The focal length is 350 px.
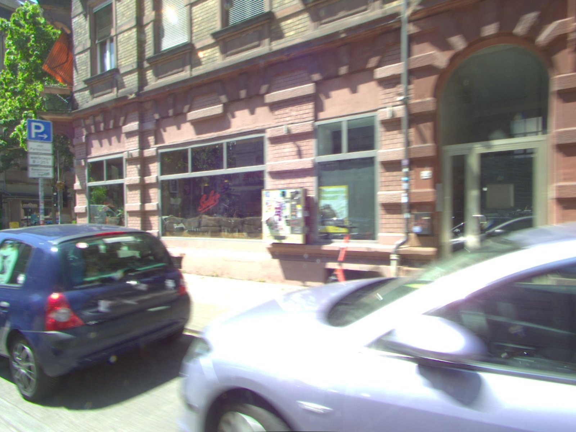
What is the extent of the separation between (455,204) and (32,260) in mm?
5670

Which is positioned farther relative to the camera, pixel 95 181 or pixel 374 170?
pixel 95 181

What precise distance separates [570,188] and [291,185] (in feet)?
14.6

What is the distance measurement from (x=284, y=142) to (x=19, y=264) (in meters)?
4.94

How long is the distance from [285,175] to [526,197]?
416 cm

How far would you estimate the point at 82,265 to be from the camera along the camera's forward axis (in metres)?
3.58

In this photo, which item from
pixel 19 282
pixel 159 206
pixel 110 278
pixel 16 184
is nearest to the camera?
pixel 19 282

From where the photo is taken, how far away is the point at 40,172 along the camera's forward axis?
7.69 metres

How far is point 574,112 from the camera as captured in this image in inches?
184

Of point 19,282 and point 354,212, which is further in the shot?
point 354,212

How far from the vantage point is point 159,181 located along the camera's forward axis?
9.75 metres

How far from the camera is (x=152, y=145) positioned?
968cm

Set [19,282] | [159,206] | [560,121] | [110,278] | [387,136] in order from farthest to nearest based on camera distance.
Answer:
[159,206]
[387,136]
[560,121]
[110,278]
[19,282]

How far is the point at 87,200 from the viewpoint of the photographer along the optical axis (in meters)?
11.3

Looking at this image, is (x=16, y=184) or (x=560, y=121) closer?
(x=560, y=121)

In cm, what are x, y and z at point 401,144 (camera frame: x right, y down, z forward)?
(188, -112, 581)

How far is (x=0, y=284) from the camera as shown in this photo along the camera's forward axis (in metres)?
3.34

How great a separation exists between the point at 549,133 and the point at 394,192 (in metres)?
2.20

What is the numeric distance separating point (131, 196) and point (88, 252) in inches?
269

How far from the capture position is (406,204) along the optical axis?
576 centimetres

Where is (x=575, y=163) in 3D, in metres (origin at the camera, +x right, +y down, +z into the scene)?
(3.83, -0.67, 4.66)

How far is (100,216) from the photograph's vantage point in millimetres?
11131

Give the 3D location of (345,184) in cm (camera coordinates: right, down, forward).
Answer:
(108, -56, 661)
